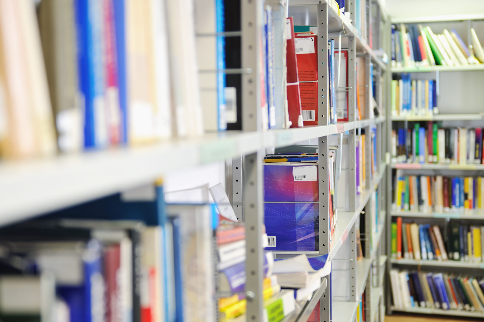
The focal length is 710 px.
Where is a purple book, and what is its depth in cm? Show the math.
Position in the image: (292, 205)
Endpoints: (289, 163), (295, 249)
Size in pixels = √((295 − 289)² + (249 − 163)²) = 86 px
Actual size ≈ 26.5 cm
Depth = focal length × actual size ÷ size in pixels = 710 × 26.5 ÷ 86 = 218.8 cm
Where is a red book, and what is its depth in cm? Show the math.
Position in the image: (292, 78)
Endpoints: (289, 17), (295, 126)
Size in pixels = √((295 − 289)² + (126 − 17)²) = 109 px
Actual size ≈ 29.3 cm
Depth = focal length × actual size ÷ size in pixels = 710 × 29.3 ÷ 109 = 190.9 cm
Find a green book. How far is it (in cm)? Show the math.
Position in the image: (435, 142)
Endpoints: (434, 123), (435, 163)
Size in pixels = √((435 − 434)² + (163 − 123)²) = 40 px
Actual size ≈ 24.1 cm
Depth = focal length × actual size ÷ size in pixels = 710 × 24.1 ÷ 40 = 427.8 cm
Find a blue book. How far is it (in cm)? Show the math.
Position in the image: (443, 291)
Endpoints: (437, 273), (447, 309)
Size in pixels = √((447 − 437)² + (309 − 273)²) = 37 px
Actual size ≈ 22.5 cm
Depth = focal length × actual size ÷ size in pixels = 710 × 22.5 ÷ 37 = 431.8 cm
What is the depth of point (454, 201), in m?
4.297
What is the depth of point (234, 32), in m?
1.490
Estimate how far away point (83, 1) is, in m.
1.156
